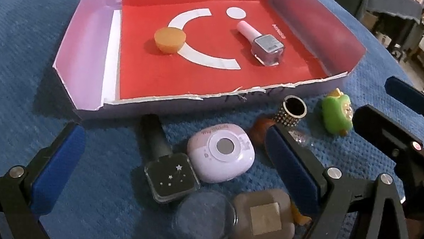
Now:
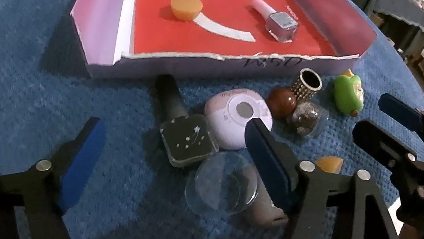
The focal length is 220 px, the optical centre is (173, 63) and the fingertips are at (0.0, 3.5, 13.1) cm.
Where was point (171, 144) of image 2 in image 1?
[156, 182]
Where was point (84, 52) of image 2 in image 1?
[70, 99]
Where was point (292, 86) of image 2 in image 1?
[277, 114]
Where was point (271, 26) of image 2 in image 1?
[256, 50]
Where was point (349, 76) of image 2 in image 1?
[337, 96]
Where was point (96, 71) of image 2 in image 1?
[84, 114]
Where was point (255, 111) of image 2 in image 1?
[235, 146]
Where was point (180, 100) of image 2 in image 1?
[164, 139]
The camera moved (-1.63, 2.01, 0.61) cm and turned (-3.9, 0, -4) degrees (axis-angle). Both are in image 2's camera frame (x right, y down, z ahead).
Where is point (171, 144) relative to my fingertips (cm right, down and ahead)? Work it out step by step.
Match in image 1: (156, 182)
Lens distortion: too large to triangulate
Estimated depth ≈ 13.2 cm
Right of the camera ≈ -0.1 cm
Down from the camera ≈ 5.1 cm
From the fingertips = (right, down, depth) - fingertips = (-0.1, 5.1, 13.2) - (0.0, 3.5, 13.1) = (-0.1, 1.6, 0.1) cm
Between the fingers? maybe
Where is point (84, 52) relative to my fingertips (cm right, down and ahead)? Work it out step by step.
Match in image 1: (70, 99)
Lens distortion: too large to triangulate
Estimated depth ≈ 15.6 cm
Right of the camera ≈ -6.8 cm
Down from the camera ≈ -0.9 cm
From the fingertips = (right, down, depth) - fingertips = (-6.8, -0.9, 15.6) - (0.0, 3.5, 13.1) = (-6.8, -4.4, 2.5) cm
Between the fingers? no
